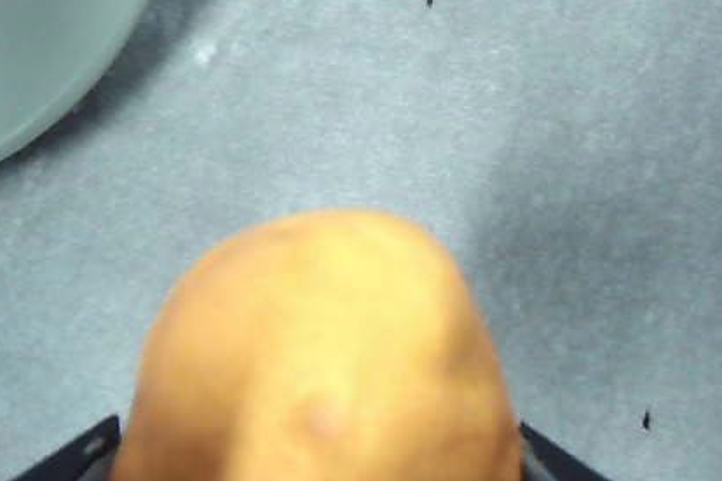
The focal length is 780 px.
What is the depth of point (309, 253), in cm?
10.3
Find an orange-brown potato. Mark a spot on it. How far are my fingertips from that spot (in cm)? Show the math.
Where the fingertips would meet: pixel (309, 436), depth: about 13.4 cm
Orange-brown potato: pixel (316, 356), depth: about 9.3 cm
Ahead = object depth - fingertip depth = 9.3 - 13.4 = -4.1 cm
Right of the fingertips: about 0.1 cm
Down from the fingertips: about -1.7 cm
Straight-line distance = sqrt(ahead^2 + right^2 + down^2) = sqrt((-4.1)^2 + 0.1^2 + (-1.7)^2) = 4.4 cm
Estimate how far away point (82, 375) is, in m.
0.290
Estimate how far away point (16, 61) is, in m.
0.245
